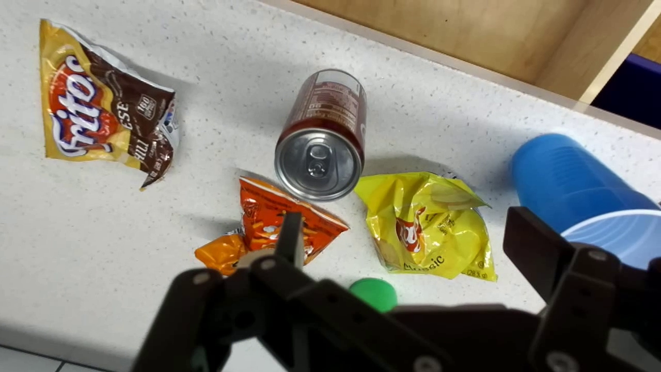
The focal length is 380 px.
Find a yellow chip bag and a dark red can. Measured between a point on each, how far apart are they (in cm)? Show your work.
Yellow chip bag: pixel (428, 228), depth ≈ 34.5 cm
Dark red can: pixel (330, 113), depth ≈ 23.0 cm
Gap across the image ≈ 12.2 cm
Depth gap = 34.5 - 23.0 = 11.5 cm
Straight-line distance = sqrt(gap across the image^2 + depth gap^2) = sqrt(12.2^2 + 11.5^2) = 16.8 cm
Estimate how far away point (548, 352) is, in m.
0.071
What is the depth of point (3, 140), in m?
0.371
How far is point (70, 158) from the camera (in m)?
0.337
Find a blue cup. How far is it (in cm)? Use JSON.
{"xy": [573, 181], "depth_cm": 25.8}
